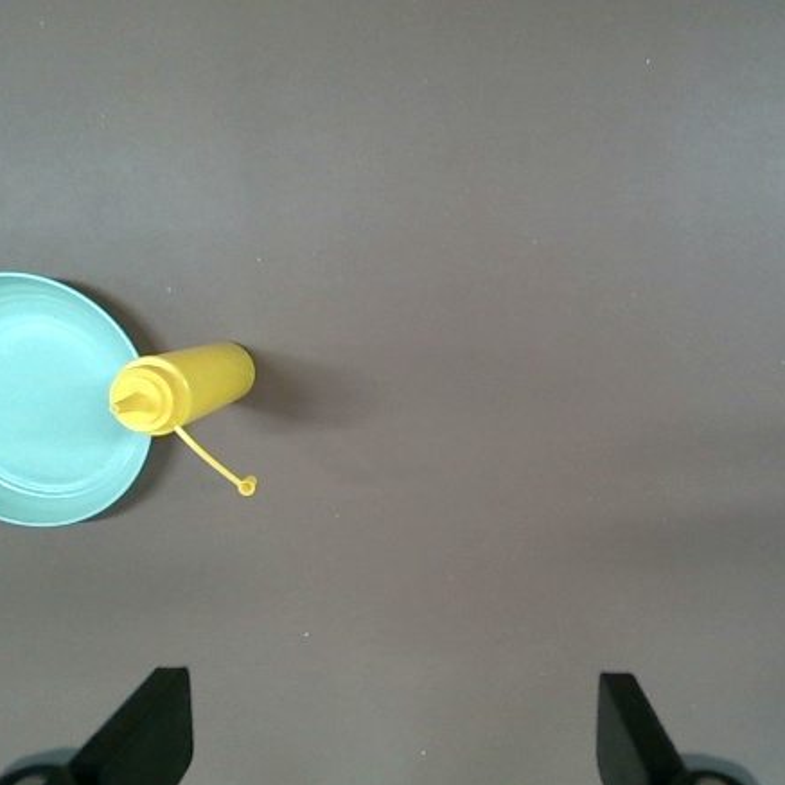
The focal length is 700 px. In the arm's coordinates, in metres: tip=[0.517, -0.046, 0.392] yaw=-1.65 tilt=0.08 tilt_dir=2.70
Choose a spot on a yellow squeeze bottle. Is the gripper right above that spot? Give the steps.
Yellow squeeze bottle: at (167, 390)
Going straight down, the gripper lands at: (441, 416)
Offset right in the image ~ -0.153 m
Offset up in the image ~ 0.041 m
Image right, in the arm's axes = (cos(yaw), sin(yaw)) = (cos(-1.65), sin(-1.65)) = (-0.079, -0.997)
Image up, in the arm's axes = (-sin(yaw), cos(yaw)) = (0.997, -0.079)
Move = offset right * image right + offset up * image up = -0.153 * (-0.079, -0.997) + 0.041 * (0.997, -0.079) = (0.053, 0.149) m
Target = tip + move = (0.517, -0.046) + (0.053, 0.149) = (0.570, 0.103) m
Distance to move = sqrt(0.053**2 + 0.149**2) = 0.158 m
Lined up (within 0.02 m)? 0.158 >= 0.02, so no
